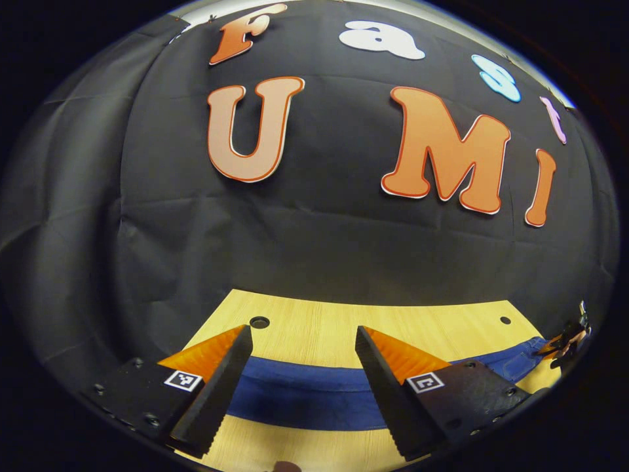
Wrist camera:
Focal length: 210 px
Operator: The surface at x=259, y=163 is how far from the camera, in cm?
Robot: 37.5
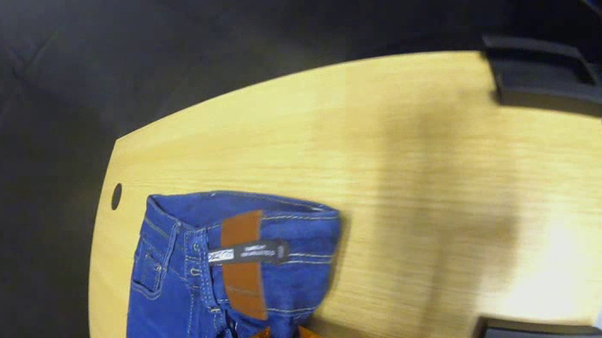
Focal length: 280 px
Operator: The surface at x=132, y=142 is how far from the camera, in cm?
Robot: 47.6
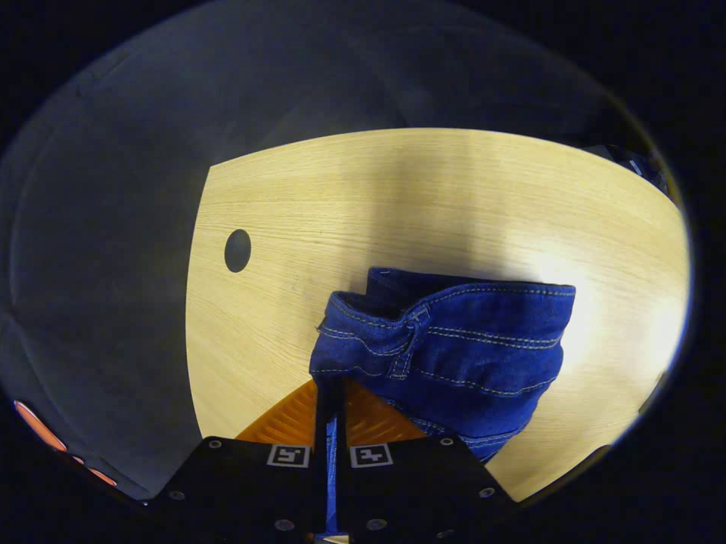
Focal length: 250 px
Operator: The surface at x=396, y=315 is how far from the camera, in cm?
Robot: 14.9
